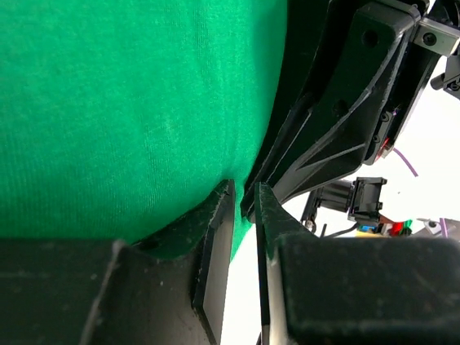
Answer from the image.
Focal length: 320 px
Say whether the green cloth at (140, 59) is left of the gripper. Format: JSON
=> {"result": true}
